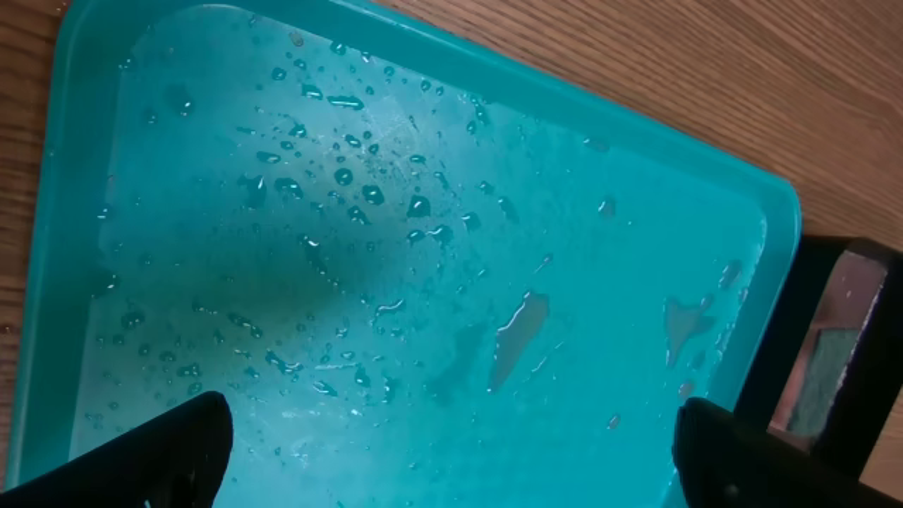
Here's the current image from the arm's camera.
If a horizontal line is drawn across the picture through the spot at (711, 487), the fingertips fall above it.
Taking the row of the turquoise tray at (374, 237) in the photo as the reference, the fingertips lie below it.
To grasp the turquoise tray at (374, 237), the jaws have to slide left.
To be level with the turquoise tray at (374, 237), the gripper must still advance 116 millimeters.
